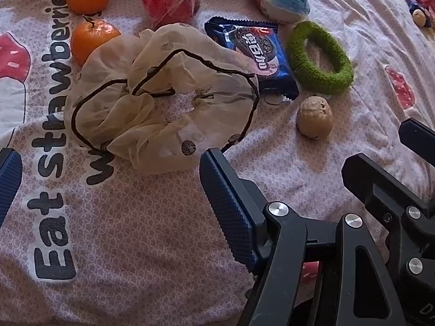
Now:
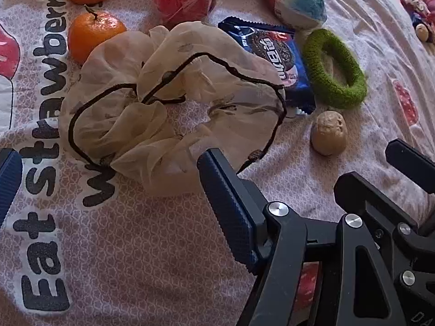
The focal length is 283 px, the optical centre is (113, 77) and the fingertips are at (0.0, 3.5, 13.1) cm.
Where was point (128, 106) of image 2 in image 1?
[121, 98]
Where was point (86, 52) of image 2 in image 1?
[85, 55]
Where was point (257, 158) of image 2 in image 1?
[237, 141]
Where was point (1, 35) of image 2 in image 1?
[13, 45]
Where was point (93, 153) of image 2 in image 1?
[94, 140]
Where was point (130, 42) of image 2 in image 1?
[124, 44]
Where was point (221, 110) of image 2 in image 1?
[202, 99]
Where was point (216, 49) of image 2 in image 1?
[192, 45]
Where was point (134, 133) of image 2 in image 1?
[126, 120]
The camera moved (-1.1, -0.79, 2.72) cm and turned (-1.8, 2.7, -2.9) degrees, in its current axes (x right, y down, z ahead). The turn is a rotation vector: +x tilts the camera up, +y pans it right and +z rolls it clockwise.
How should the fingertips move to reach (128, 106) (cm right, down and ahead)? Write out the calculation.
Match in image 1: (121, 98)
Lens distortion: small
With the camera's turn undone = (121, 98) rotated by (1.8, -2.7, 2.9) degrees = (107, 89)
Disparity in x = 107 − 128 = -21 px
Pixels from centre = 107 − 113 = -6 px
Depth = (focal length × move right − pixels from centre × move ahead) / disparity = (283 × (-1.1) − (-6) × 2.72) / (-21) = (-311.3 − (-16.32)) / (-21) = -294.98 / (-21) = 14.0 cm
Right of the camera = (x − centre x) × depth / focal length = (128 − 113) × 14.0 / 283 = 0.7 cm
Down from the camera = (y − centre y) × depth / focal length = (106 − 77) × 14.0 / 283 = 1.4 cm
From the fingertips = (right, down, depth) − fingertips = (0.7, 1.4, 14.0) − (0.0, 3.5, 13.1) = (0.7, -2.1, 0.9) cm
Would the fingertips close on that exact spot? maybe
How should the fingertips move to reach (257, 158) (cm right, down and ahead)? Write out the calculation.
Match in image 1: (237, 141)
Lens distortion: too large to triangulate
Depth by eye ≈ 12.5 cm
Right of the camera ≈ 7.3 cm
Down from the camera ≈ 4.1 cm
From the fingertips = (right, down, depth) − fingertips = (7.3, 4.1, 12.5) − (0.0, 3.5, 13.1) = (7.3, 0.6, -0.6) cm
Would the fingertips close on that exact spot? no
